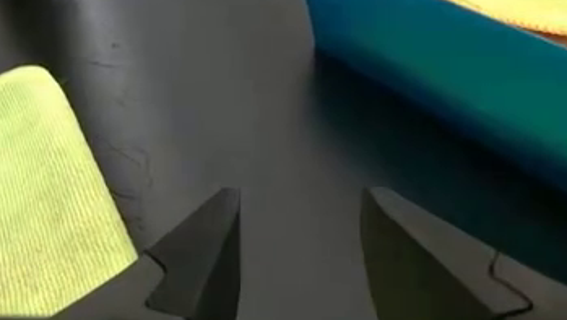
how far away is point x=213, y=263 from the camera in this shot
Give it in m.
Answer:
Around 0.071 m.
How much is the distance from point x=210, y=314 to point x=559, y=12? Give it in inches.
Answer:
Approximately 8.5 in.
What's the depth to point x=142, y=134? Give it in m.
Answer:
Estimated at 0.267 m.
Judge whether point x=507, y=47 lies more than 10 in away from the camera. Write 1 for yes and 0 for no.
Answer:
0
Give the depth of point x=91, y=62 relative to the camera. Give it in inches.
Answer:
The depth is 12.7 in.
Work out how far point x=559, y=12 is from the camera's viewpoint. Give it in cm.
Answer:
Around 22.4 cm.
